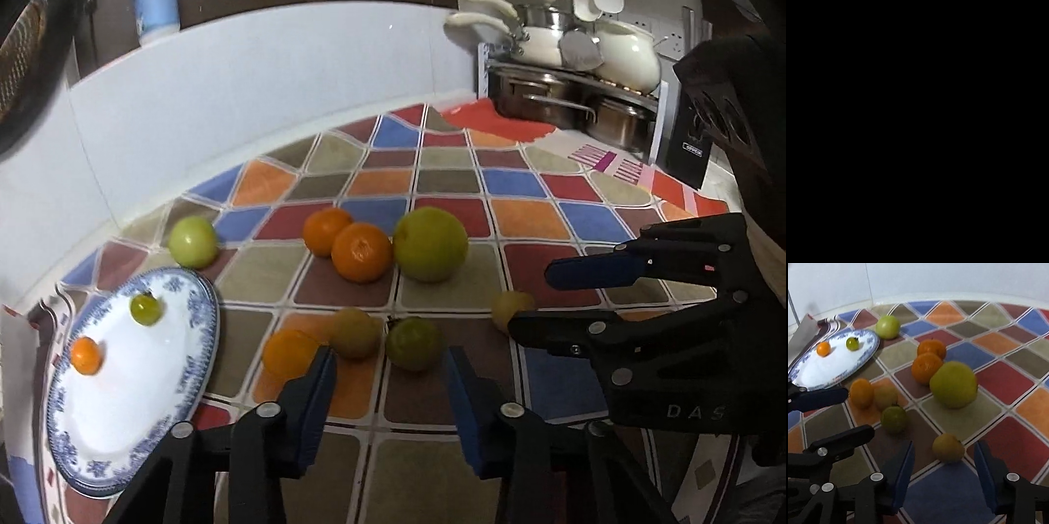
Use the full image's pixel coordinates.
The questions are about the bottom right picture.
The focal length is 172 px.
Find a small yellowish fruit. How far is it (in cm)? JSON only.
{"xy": [948, 447], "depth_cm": 14.0}
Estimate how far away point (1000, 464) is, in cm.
8.4
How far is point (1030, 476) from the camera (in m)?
0.135
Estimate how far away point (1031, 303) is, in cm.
35.1
